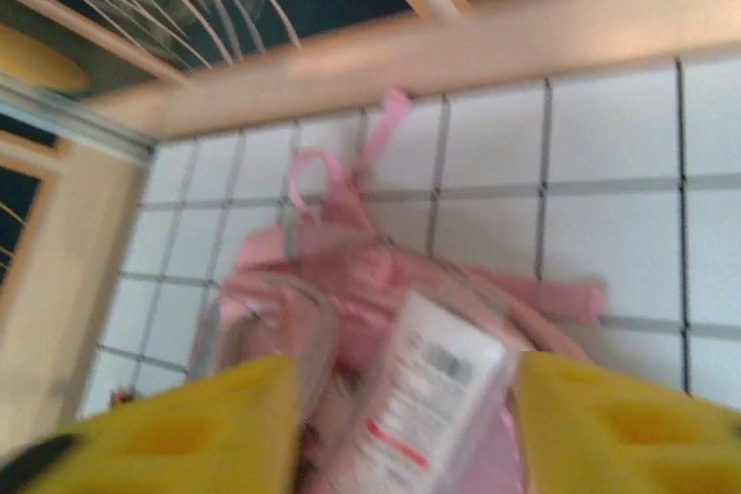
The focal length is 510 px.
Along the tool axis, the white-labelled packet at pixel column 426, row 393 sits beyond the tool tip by 16 cm.
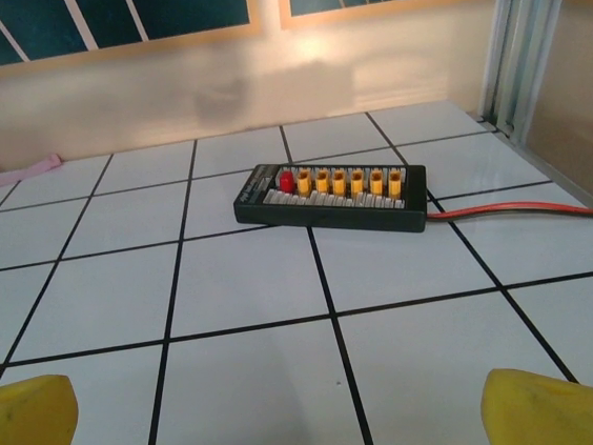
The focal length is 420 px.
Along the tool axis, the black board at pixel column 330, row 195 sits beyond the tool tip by 23 cm.
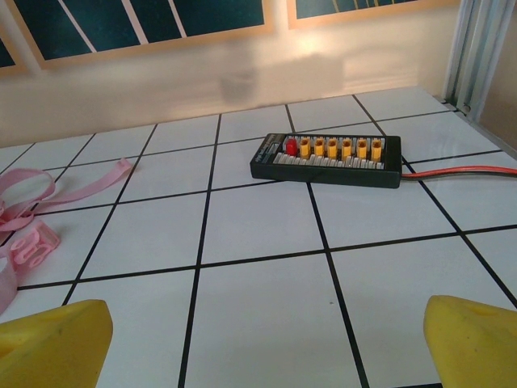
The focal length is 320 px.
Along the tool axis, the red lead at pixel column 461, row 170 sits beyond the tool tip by 19 cm.
